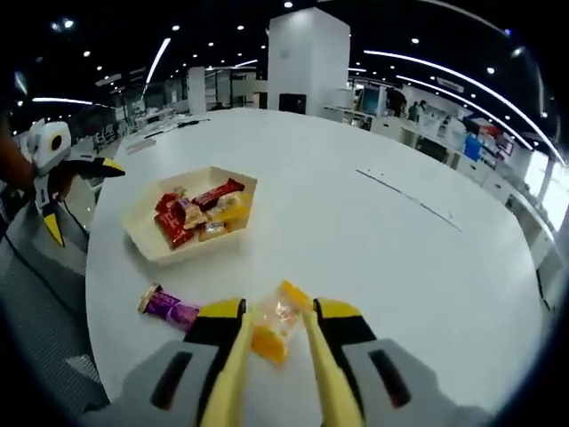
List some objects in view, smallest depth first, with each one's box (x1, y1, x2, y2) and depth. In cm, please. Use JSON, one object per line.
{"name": "purple candy bar", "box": [139, 284, 199, 332], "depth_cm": 14.1}
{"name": "orange wrapped candy", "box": [199, 222, 231, 242], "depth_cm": 21.9}
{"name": "red candy bar", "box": [155, 211, 194, 249], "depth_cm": 22.1}
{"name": "cream paper tray", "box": [122, 166, 257, 265], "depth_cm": 23.0}
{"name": "yellow wrapped candy", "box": [207, 191, 252, 222], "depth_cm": 23.2}
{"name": "red candy bar", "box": [155, 188, 185, 214], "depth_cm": 25.9}
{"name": "red candy bar", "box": [192, 178, 244, 212], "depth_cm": 26.5}
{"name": "white square pillar", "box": [188, 67, 206, 115], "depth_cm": 427.8}

